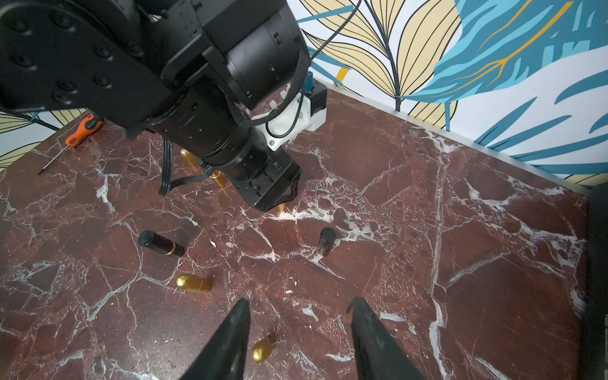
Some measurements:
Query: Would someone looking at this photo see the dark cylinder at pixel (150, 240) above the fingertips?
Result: Yes.
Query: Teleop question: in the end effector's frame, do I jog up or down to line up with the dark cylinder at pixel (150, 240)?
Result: Down.
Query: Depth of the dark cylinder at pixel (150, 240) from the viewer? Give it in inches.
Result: About 10.9 in.
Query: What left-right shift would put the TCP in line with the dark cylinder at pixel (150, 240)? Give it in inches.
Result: Left 7.6 in.
